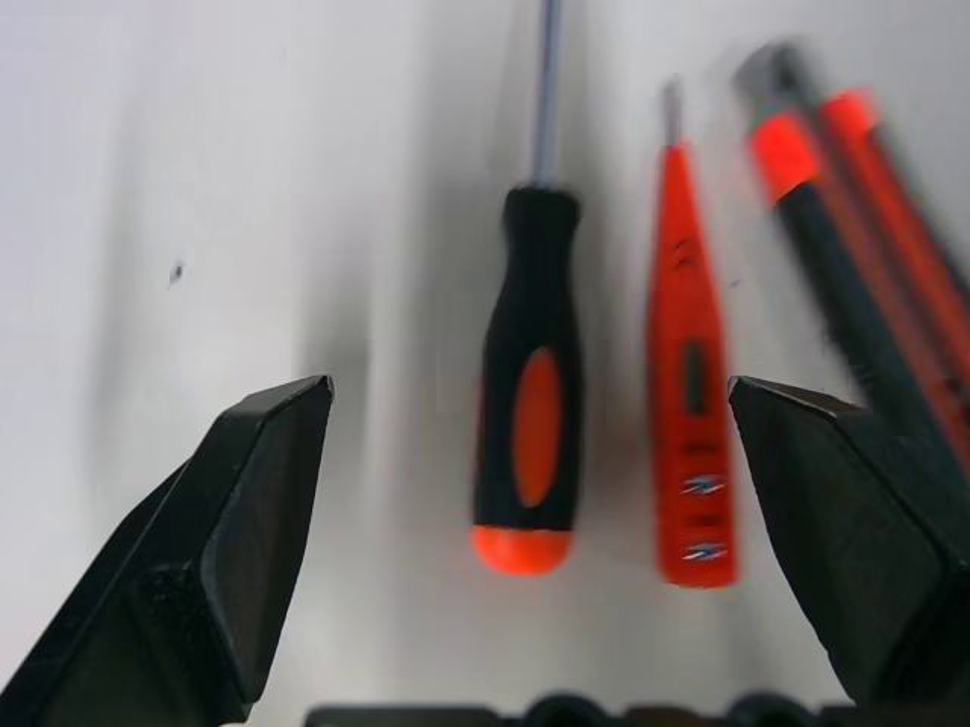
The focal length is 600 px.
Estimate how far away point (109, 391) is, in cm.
12.7
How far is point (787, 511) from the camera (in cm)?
8.7
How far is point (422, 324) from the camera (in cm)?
13.2
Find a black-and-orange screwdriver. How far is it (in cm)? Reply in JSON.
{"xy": [531, 415], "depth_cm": 12.3}
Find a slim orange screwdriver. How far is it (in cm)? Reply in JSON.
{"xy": [685, 336], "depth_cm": 13.0}
